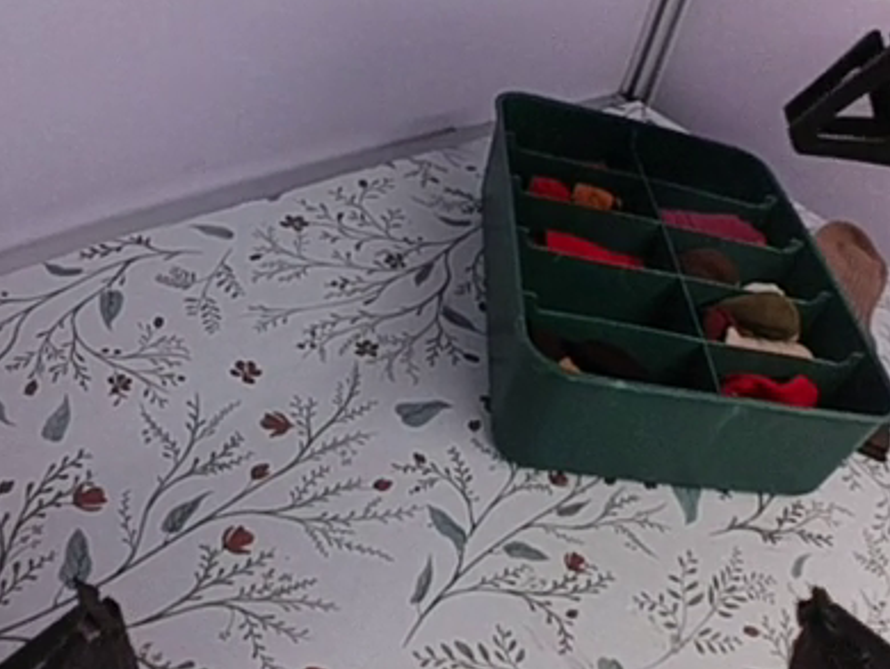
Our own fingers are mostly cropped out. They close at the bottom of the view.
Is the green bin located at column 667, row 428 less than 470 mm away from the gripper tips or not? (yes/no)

Yes.

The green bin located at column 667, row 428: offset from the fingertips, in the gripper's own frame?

108 mm right / 153 mm down / 248 mm forward.

